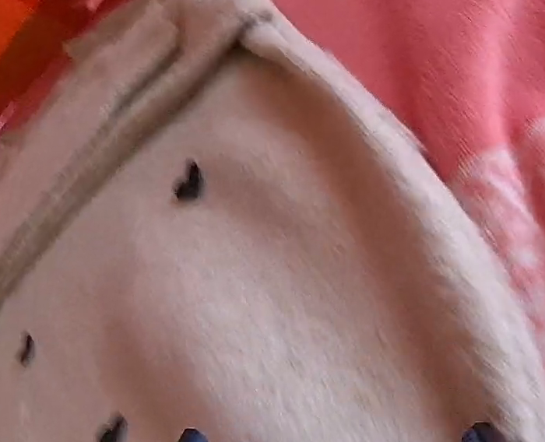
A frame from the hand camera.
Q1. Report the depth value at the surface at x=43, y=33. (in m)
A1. 0.486

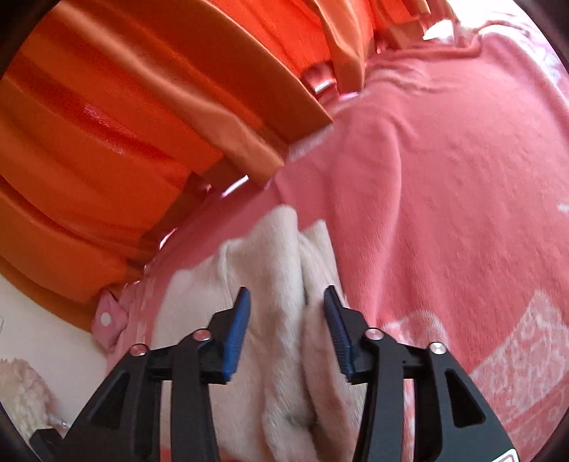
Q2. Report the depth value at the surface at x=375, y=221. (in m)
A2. 0.208

